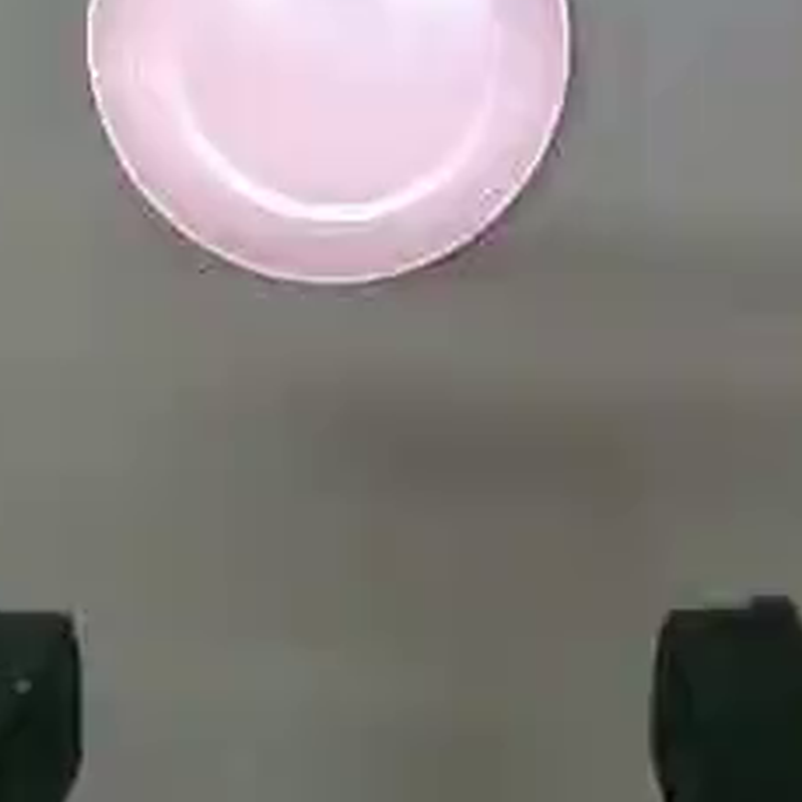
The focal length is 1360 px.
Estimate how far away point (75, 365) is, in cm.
60.4
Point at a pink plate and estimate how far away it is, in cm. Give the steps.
Position in the image: (330, 5)
Edges: (89, 42), (569, 42)
Size in the image = 569 - 89 = 480 px
True size ≈ 19.9 cm
Depth = focal length × true size / size in the image = 1360 × 19.9 / 480 = 56.4 cm
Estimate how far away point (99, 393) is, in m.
0.606
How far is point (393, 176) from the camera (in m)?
0.583
